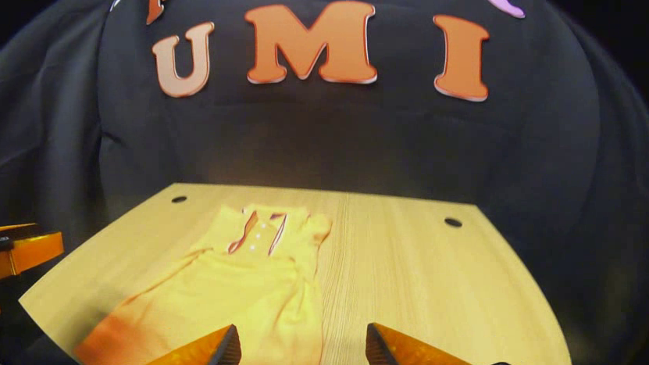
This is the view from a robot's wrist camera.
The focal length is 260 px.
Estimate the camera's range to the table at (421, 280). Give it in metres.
0.375 m, roughly.
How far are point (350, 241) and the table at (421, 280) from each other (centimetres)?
roughly 17.9 cm
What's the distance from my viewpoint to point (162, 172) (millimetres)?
Its depth is about 769 mm.
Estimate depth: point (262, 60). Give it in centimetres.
Depth: 60.9 cm.
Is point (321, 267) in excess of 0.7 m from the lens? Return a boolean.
false
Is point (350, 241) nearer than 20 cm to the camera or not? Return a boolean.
false
